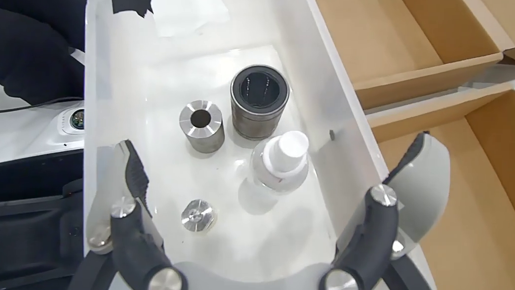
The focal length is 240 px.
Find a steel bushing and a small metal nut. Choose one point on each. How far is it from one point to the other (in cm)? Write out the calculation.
Steel bushing: pixel (201, 125), depth ≈ 22.3 cm
Small metal nut: pixel (197, 215), depth ≈ 18.7 cm
Offset in the image plane ≈ 7.2 cm
Depth offset = 22.3 − 18.7 = 3.6 cm
Total distance = √(offset in the image plane² + depth offset²) = √(7.2² + 3.6²) = 8.0 cm
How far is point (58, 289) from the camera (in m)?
0.465
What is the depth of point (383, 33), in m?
0.327
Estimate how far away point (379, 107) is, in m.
0.278
